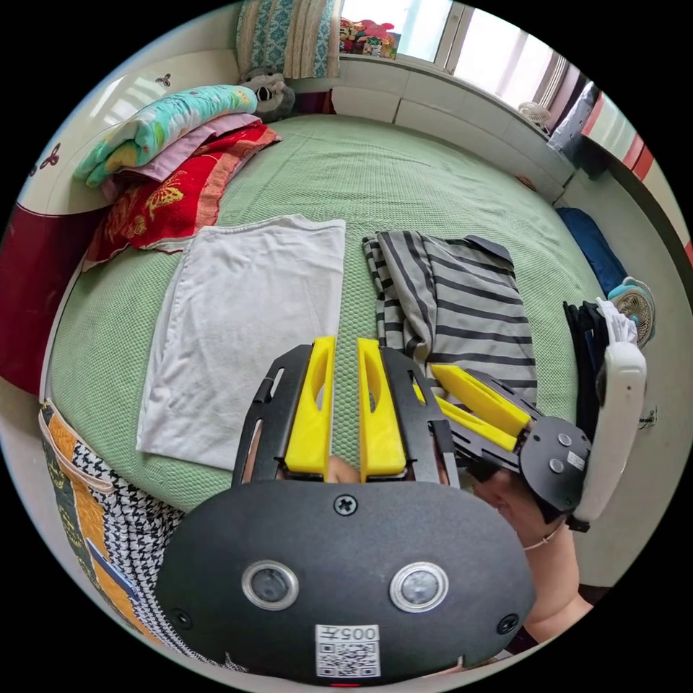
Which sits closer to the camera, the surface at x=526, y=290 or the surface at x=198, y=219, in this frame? surface at x=198, y=219
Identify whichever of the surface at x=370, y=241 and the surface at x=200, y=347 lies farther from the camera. surface at x=370, y=241
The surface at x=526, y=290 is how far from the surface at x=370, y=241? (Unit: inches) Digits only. 16.2
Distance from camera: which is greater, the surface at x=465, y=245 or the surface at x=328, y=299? surface at x=465, y=245
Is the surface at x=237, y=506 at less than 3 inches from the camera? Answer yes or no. Yes
